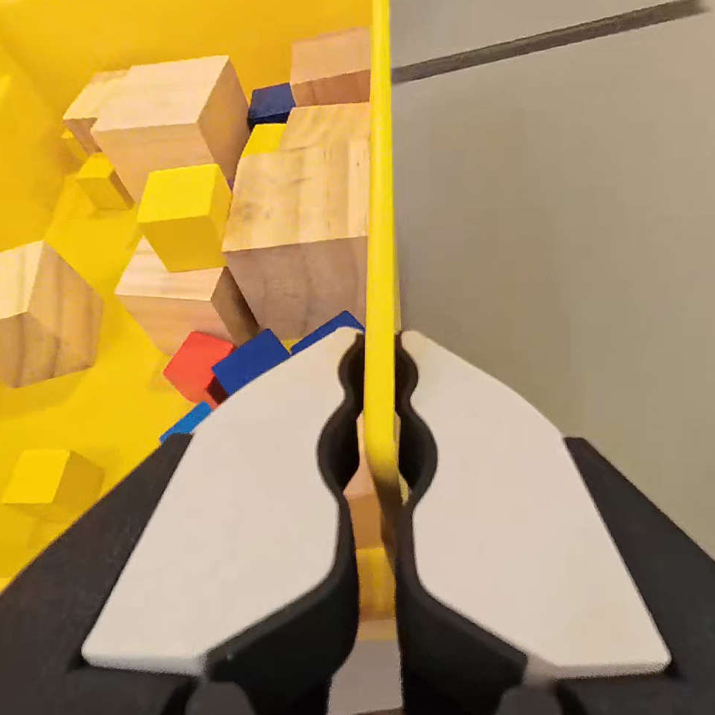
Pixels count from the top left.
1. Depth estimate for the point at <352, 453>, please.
10 cm.
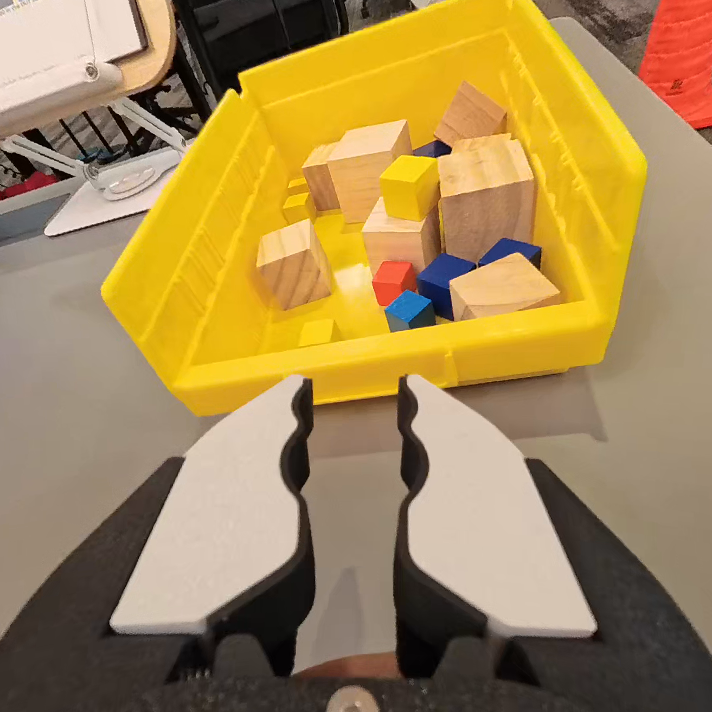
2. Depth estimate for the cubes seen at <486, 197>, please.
26 cm.
